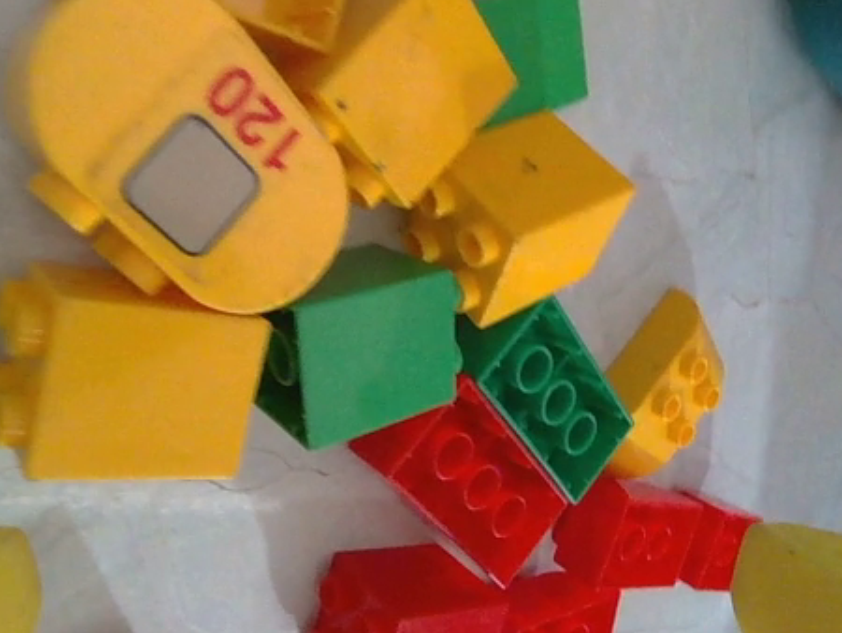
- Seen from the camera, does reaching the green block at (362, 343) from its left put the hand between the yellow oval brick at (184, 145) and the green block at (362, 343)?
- Yes.
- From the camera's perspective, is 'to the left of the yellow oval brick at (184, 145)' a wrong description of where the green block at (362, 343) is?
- Yes.
